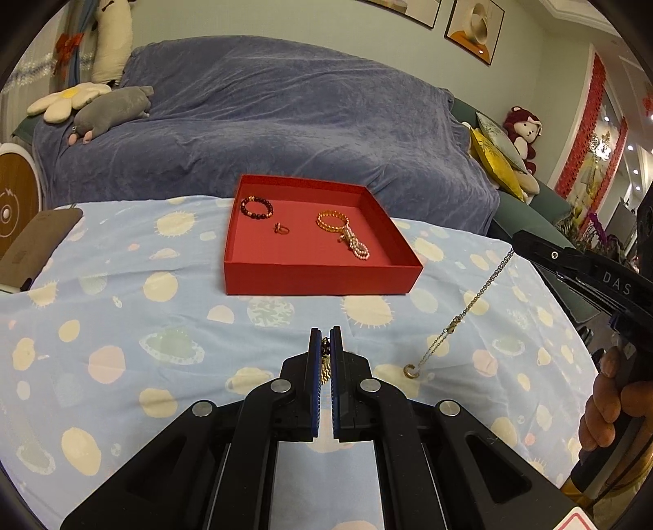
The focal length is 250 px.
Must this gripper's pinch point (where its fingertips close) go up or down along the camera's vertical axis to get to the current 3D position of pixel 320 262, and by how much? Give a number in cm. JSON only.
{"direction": "up", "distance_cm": 5.0}

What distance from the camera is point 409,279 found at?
1.036 ft

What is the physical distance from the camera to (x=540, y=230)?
0.917m

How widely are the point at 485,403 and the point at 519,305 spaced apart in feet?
0.925

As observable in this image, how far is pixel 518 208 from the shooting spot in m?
1.030

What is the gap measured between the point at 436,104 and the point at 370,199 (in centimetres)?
138.3

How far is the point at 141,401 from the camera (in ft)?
0.504

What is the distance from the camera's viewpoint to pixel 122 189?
64.7 centimetres

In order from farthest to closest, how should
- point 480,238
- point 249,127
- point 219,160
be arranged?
point 249,127 > point 219,160 > point 480,238

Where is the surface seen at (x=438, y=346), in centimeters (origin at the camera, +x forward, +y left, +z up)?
(28.3, -13.6, -8.9)

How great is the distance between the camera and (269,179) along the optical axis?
1.378ft

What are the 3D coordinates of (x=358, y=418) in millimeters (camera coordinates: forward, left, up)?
(69, -9, -45)

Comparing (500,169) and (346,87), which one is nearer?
(346,87)

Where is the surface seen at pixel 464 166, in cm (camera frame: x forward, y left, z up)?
(112.3, -72.8, 57.2)

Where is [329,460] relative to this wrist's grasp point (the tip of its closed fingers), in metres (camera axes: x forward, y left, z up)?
(0.036, -0.002, -0.118)

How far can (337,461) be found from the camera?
16.7 centimetres

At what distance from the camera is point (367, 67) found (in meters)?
1.078

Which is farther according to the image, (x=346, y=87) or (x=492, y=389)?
(x=346, y=87)

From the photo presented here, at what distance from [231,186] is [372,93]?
93.4 cm

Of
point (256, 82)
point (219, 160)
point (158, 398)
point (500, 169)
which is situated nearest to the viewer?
point (158, 398)

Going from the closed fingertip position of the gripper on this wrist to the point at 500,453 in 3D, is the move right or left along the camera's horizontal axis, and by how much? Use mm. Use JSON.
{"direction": "right", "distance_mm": 47}

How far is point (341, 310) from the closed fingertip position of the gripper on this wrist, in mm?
165

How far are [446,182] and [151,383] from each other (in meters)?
1.159

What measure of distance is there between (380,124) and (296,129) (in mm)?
482

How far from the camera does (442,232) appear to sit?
531 mm

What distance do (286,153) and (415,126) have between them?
2.761 ft

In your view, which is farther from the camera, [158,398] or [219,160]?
[219,160]
